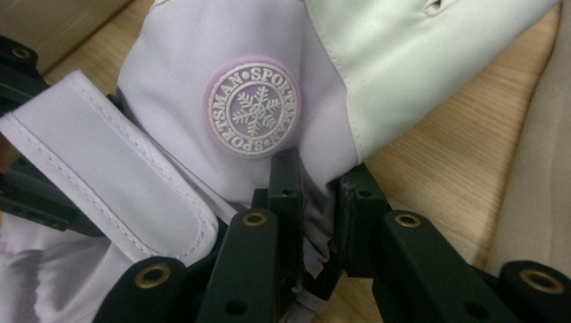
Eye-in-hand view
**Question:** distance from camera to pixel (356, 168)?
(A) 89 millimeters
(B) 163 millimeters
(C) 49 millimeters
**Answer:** (A) 89 millimeters

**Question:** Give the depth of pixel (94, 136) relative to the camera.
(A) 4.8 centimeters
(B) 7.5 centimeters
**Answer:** (B) 7.5 centimeters

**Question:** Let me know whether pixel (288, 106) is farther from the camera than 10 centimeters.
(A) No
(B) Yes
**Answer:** (A) No

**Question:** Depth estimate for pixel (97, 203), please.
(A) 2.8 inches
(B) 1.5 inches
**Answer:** (A) 2.8 inches

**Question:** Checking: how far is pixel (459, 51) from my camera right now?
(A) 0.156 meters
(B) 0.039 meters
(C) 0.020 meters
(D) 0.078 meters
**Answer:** (D) 0.078 meters

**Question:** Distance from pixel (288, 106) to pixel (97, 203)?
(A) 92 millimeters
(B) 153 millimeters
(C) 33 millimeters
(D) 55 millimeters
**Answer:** (D) 55 millimeters

